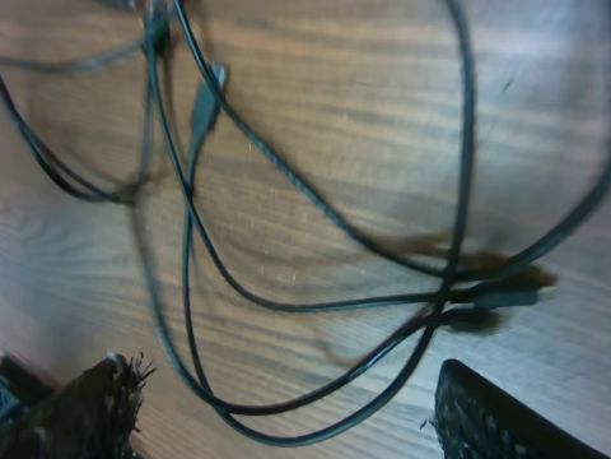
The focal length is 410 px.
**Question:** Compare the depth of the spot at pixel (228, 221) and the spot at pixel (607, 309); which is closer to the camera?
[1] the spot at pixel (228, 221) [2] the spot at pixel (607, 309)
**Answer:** 2

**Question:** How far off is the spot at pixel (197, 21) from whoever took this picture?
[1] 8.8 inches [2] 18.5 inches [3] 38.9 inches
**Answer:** 1

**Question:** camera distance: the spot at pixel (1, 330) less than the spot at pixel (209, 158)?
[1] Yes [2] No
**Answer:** 2

